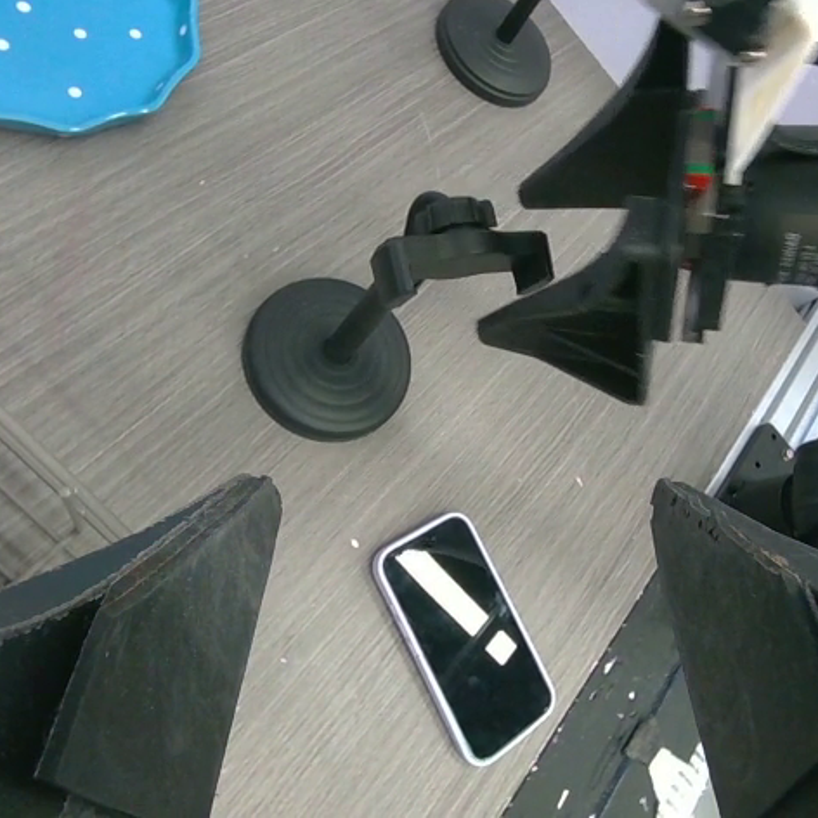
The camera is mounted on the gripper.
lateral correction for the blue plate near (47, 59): left
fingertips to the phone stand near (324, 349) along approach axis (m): 0.23
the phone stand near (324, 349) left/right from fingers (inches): left: 4
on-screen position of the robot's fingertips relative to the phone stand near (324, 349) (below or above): below
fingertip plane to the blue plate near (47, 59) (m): 0.35
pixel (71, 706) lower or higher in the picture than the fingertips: lower
